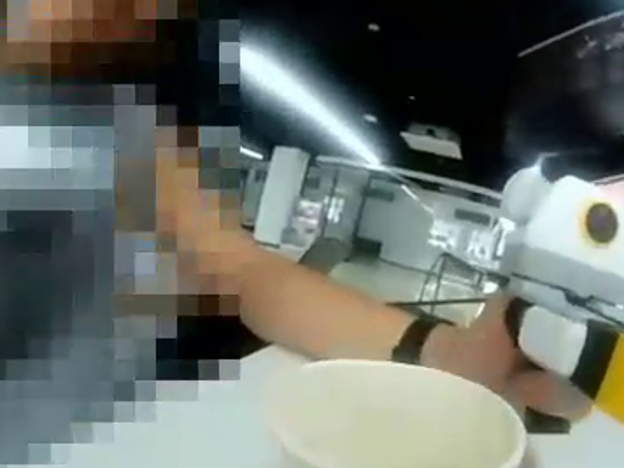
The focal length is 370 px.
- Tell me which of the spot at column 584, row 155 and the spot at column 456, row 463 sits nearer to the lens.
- The spot at column 456, row 463.
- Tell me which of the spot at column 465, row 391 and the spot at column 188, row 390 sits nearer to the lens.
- The spot at column 465, row 391.
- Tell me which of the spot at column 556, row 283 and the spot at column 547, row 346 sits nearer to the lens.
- The spot at column 547, row 346.
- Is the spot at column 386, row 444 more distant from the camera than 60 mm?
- Yes.
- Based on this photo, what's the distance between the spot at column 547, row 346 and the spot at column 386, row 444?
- 73 mm.
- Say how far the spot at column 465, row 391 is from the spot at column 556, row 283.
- 101 mm.
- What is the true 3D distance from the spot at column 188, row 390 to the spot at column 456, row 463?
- 199 mm.
